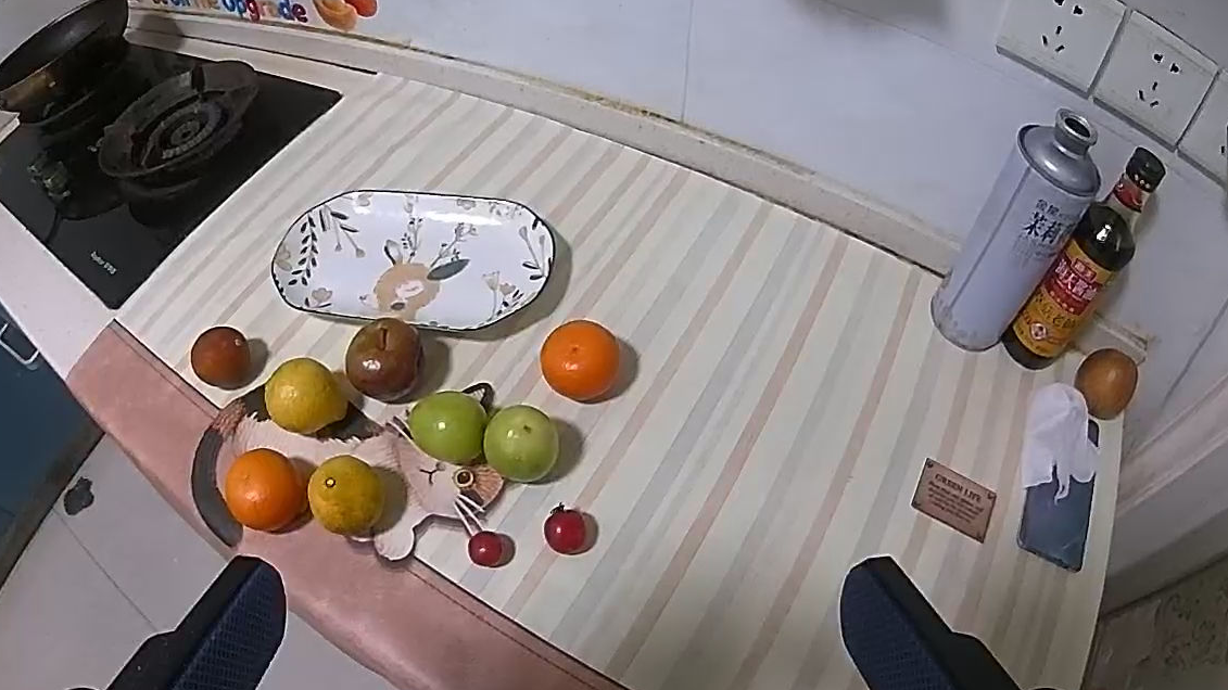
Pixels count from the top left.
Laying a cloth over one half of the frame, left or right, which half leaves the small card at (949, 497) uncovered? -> left
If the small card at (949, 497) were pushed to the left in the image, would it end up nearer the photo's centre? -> yes
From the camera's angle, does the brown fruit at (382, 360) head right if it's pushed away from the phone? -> no
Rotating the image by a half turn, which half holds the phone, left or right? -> left
